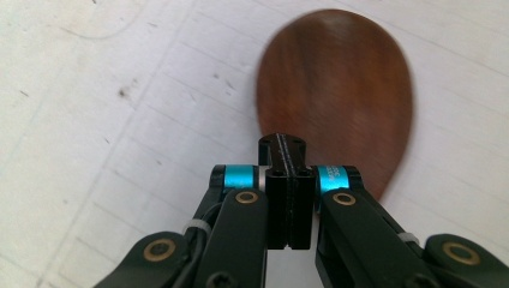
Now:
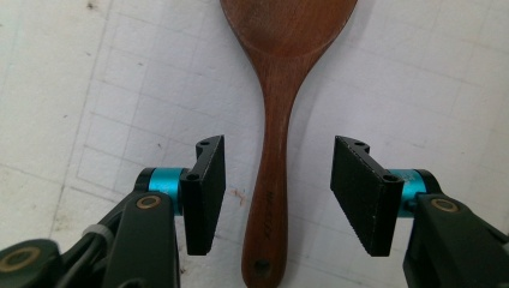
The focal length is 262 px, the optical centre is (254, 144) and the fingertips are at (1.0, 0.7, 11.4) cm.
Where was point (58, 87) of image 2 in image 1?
[66, 168]
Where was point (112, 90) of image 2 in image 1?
[123, 184]
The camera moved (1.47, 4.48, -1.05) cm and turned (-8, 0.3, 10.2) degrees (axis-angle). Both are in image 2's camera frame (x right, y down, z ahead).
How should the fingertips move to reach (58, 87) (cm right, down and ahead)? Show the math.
In image 1: (66, 168)
Lens distortion: small
Corrected for the turn = (66, 168) rotated by (8, -0.3, -10.2) degrees = (70, 164)
Disparity in y = 164 - 87 = 77 px
Pixels from centre = 164 - 144 = 20 px
Depth = (focal length * move down - pixels from centre * move ahead) / disparity = (262 * 4.48 - 20 * (-1.05)) / 77 = (1173.76 - (-21)) / 77 = 1194.76 / 77 = 15.5 cm
Right of the camera ≈ -11.8 cm
Down from the camera ≈ -3.4 cm
Offset = (right, down, depth) - fingertips = (-11.8, -3.4, 15.5) - (1.0, 0.7, 11.4) = (-12.8, -4.1, 4.1) cm
Between the fingers? no
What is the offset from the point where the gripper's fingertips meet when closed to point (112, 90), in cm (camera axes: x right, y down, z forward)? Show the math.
In image 1: (123, 184)
Lens distortion: small
Corrected for the turn = (123, 184) rotated by (8, -0.3, -10.2) degrees = (129, 170)
Disparity in y = 170 - 90 = 80 px
Pixels from centre = 170 - 144 = 26 px
Depth = (focal length * move down - pixels from centre * move ahead) / disparity = (262 * 4.48 - 26 * (-1.05)) / 80 = (1173.76 - (-27.3)) / 80 = 1201.06 / 80 = 15.0 cm
Right of the camera = (x - centre x) * depth / focal length = (112 - 254) * 15.0 / 262 = -8.1 cm
Down from the camera = (y - centre y) * depth / focal length = (90 - 144) * 15.0 / 262 = -3.1 cm
Offset = (right, down, depth) - fingertips = (-8.1, -3.1, 15.0) - (1.0, 0.7, 11.4) = (-9.1, -3.8, 3.6) cm
Between the fingers? no
